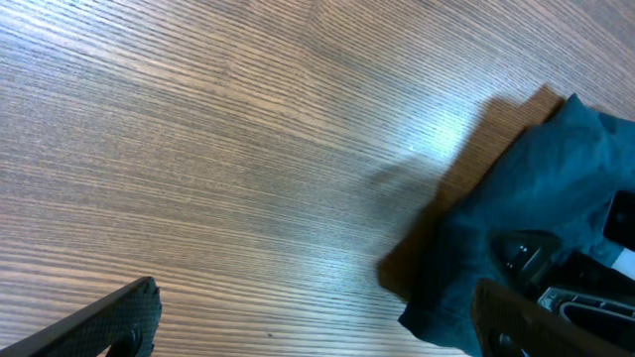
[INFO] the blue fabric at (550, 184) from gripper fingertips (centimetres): 25.1
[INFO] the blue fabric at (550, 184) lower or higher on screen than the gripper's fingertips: higher
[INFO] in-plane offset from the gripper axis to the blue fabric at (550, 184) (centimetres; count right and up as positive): [18.8, -4.6]
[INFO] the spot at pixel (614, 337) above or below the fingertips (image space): below
